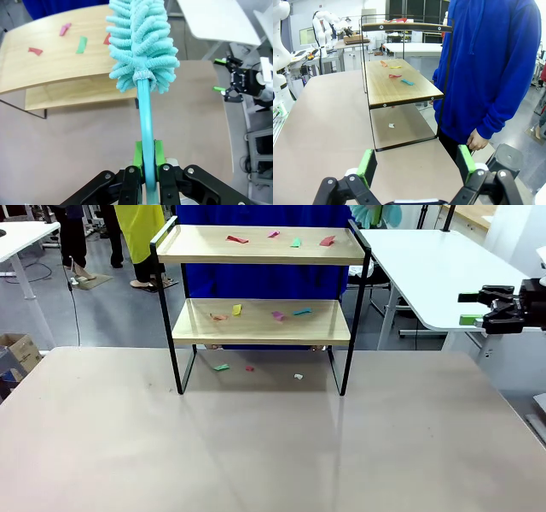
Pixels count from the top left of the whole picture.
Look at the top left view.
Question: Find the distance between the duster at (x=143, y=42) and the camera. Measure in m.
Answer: 0.117m

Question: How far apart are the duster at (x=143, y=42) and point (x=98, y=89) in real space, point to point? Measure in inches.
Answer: 14.5in

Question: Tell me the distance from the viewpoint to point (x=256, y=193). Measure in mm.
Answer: 1403mm

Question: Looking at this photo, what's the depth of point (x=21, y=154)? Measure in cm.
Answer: 53.0cm

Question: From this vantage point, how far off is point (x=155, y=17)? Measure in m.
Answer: 0.123m

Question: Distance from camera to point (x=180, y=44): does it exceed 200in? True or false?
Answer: false

